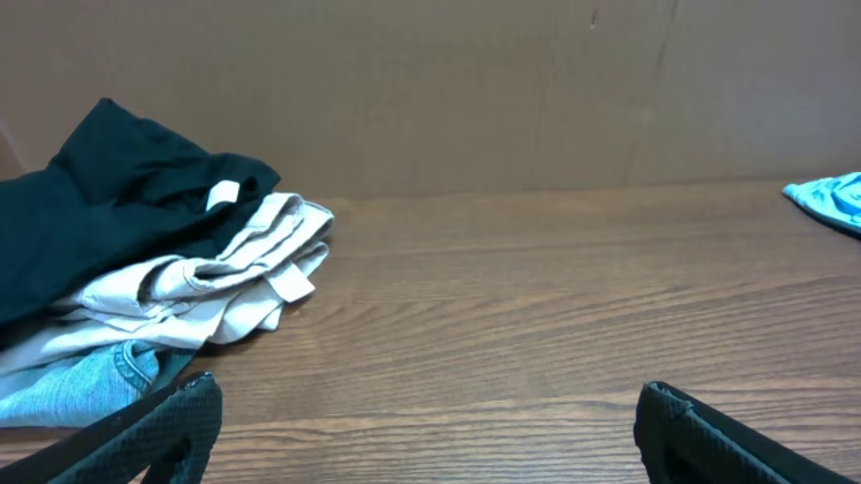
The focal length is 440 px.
Tell me which way, left or right, the TCP should go for the black garment near (102,213).
left

Measured only along the gripper's pointing direction, how far away from the fingertips is the black garment near (102,213) in inches? Number only.
9.6

